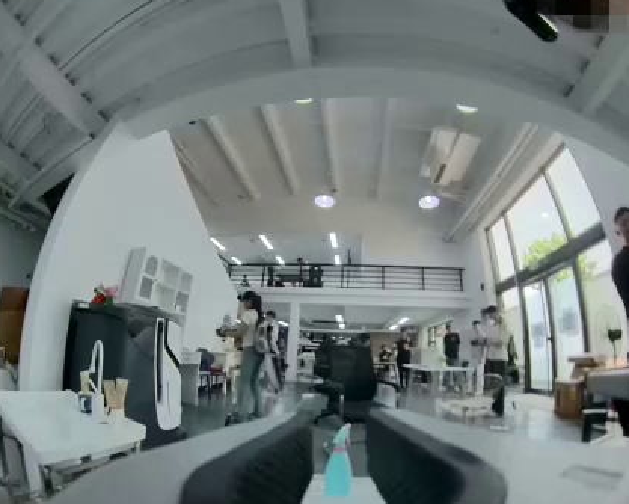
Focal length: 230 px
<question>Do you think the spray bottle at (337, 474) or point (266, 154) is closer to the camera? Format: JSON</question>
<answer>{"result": "spray bottle at (337, 474)"}</answer>
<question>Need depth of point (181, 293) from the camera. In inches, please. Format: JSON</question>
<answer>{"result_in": 117.3}</answer>
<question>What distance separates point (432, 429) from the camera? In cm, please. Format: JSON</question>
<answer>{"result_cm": 6.5}</answer>
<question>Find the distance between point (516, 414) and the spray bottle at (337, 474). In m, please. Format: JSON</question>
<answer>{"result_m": 3.317}</answer>
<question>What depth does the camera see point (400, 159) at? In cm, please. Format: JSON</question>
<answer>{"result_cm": 555.9}</answer>
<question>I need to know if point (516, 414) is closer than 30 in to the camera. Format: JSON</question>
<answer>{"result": false}</answer>
